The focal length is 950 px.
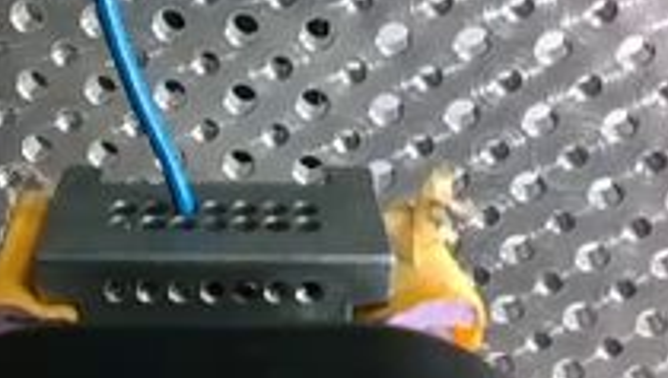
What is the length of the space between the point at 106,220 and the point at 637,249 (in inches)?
7.62

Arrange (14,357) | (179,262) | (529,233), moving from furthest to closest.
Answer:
(529,233), (179,262), (14,357)

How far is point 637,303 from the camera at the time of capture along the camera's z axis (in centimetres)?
28.5

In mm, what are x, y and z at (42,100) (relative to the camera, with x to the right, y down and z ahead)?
(-82, -25, 262)

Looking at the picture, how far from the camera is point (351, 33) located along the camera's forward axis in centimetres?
25.1

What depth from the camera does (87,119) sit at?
0.26 meters

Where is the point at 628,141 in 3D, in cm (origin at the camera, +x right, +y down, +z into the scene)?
(7.6, -1.3, 26.2)

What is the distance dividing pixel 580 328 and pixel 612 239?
0.03 meters

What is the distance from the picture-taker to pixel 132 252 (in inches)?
4.45

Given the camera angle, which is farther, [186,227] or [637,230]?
[637,230]

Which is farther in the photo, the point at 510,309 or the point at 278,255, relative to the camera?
the point at 510,309

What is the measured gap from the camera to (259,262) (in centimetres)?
11.3

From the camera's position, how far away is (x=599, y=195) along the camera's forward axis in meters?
0.27

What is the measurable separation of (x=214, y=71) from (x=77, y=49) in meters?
0.04

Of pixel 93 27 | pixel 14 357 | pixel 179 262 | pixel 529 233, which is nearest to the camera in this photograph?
pixel 14 357

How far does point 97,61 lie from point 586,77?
0.13 meters

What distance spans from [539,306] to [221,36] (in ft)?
0.40

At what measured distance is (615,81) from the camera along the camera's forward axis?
0.837 ft

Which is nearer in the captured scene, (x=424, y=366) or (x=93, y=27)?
(x=424, y=366)

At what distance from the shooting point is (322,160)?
268 mm

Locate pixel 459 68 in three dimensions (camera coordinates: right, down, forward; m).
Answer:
(0.032, -0.032, 0.255)

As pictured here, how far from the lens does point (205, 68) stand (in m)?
0.26
